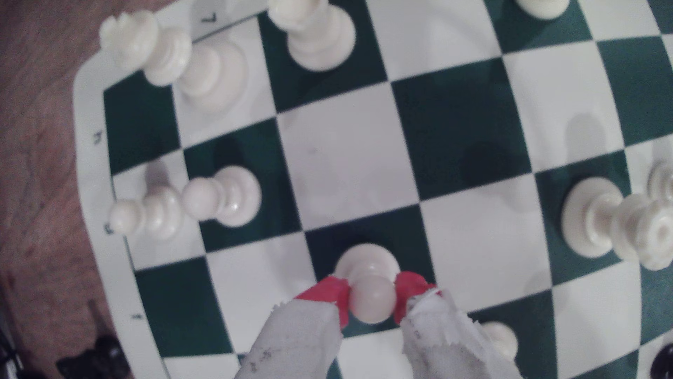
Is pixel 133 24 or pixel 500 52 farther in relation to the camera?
pixel 500 52

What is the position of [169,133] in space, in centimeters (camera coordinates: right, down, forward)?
(-6.7, -2.4, 14.3)

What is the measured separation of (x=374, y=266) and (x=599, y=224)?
6.8cm

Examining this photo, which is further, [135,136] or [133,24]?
[135,136]

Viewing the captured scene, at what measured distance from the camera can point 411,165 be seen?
131 millimetres

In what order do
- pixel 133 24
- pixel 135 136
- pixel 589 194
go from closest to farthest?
1. pixel 133 24
2. pixel 589 194
3. pixel 135 136

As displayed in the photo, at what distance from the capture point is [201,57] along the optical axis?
118 millimetres

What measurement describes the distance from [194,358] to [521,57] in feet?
0.523

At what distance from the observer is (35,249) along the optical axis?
0.161 metres

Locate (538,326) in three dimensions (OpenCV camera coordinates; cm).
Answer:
(6.2, 4.3, 12.7)

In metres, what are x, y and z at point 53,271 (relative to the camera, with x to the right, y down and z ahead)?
(-0.148, 0.036, 0.159)

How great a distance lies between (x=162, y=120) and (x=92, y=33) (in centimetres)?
7.0

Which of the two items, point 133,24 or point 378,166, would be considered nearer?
point 133,24

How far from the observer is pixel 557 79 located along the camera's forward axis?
0.121m

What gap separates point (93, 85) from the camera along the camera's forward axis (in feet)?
0.490

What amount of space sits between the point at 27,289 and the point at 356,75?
207 mm

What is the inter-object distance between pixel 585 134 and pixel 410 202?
6.3 centimetres

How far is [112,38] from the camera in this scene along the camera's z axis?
0.079 m

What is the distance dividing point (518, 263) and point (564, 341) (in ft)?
0.118

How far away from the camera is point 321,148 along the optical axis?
0.442ft

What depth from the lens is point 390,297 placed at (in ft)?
0.335

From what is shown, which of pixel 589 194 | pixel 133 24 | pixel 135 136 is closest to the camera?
pixel 133 24

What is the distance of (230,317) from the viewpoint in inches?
5.63
